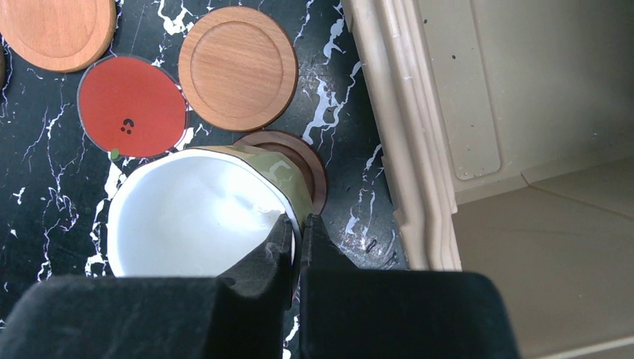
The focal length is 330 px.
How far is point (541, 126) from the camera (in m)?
0.243
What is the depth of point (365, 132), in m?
0.252
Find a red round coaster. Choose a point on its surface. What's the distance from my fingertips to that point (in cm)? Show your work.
Where the fingertips would meet: pixel (300, 221), depth ≈ 14.9 cm
Red round coaster: pixel (131, 101), depth ≈ 25.2 cm
Forward = object depth - fingertip depth = 25.2 - 14.9 = 10.3 cm
Right of the fingertips ≈ -13.8 cm
Down from the fingertips ≈ -8.1 cm
Straight-line distance = √(forward² + right² + down²) = √(10.3² + (-13.8)² + (-8.1)²) = 19.0 cm
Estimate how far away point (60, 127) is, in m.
0.260
